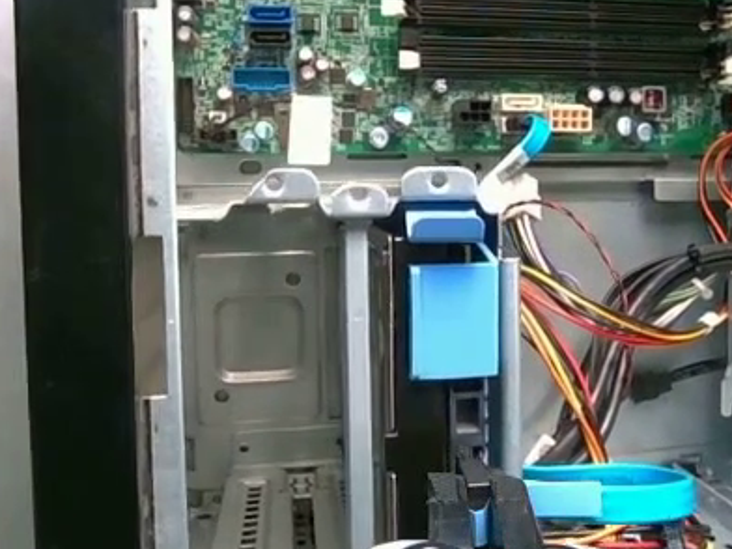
If you measured straight from the surface at (12,251) to the surface at (290,176) with a ruler, what would you get?
The Euclidean distance from the surface at (12,251) to the surface at (290,176) measures 20.0 cm.

So how far away from us is the surface at (290,176) in this picture?
The surface at (290,176) is at a depth of 15.9 cm.

Checking: how far is the surface at (12,251) from my camera right now?
The distance from the camera to the surface at (12,251) is 31.3 cm.

Which is at a greater distance from the camera, the surface at (256,126) or the surface at (422,366)?
Of the surface at (256,126) and the surface at (422,366), the more remote from the camera is the surface at (256,126).

From the camera's point of view, which is nearer: the surface at (172,148) or the surface at (266,105)?
Checking the surface at (172,148) against the surface at (266,105), the one with less depth is the surface at (172,148).

Depth estimate for the surface at (628,408), please.
By my estimate, the surface at (628,408) is 34.2 cm from the camera.

Measure the straight-line distance from the surface at (422,366) to the surface at (172,148).
As the crow flies, the surface at (422,366) to the surface at (172,148) is 7.2 cm.

What's the distance between the surface at (266,105) and the surface at (628,408)?
Taking depth into account, the surface at (266,105) and the surface at (628,408) are 21.4 cm apart.

